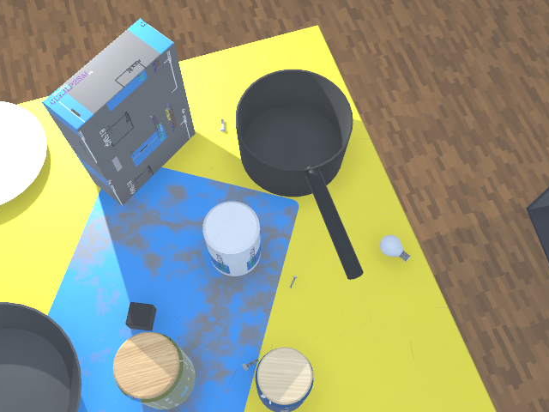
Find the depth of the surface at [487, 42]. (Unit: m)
1.994

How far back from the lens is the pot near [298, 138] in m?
0.926

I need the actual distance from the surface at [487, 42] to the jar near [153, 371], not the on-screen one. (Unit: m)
1.770

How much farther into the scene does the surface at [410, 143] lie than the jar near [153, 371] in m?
1.187

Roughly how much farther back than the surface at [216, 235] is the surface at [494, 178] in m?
1.043

